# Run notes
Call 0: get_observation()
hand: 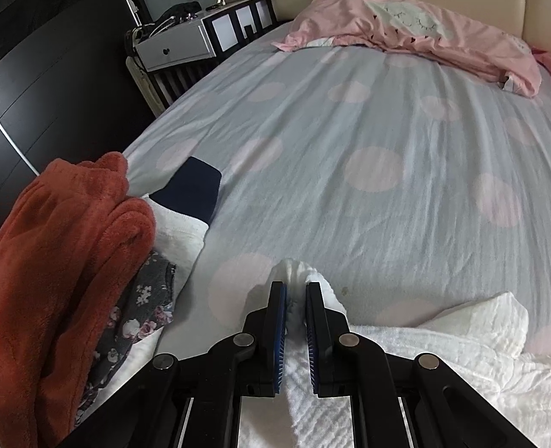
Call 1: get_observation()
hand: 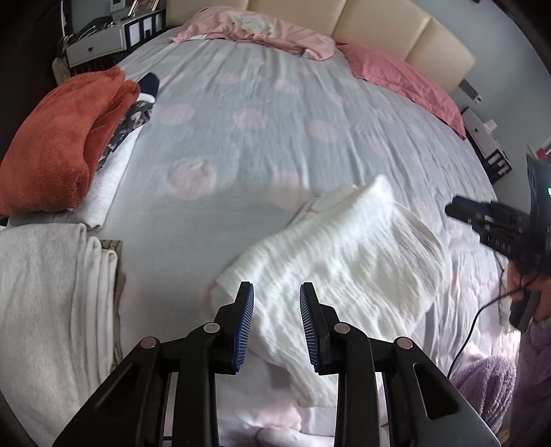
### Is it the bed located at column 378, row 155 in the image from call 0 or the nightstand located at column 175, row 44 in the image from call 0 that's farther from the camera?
The nightstand.

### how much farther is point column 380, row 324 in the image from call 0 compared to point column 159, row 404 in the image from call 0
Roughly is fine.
131 mm.

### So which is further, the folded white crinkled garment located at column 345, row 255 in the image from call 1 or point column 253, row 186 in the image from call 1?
Point column 253, row 186 in the image from call 1.

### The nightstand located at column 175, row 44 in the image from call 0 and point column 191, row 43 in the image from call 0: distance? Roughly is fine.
83 mm.

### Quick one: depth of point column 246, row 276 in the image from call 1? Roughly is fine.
182 mm.

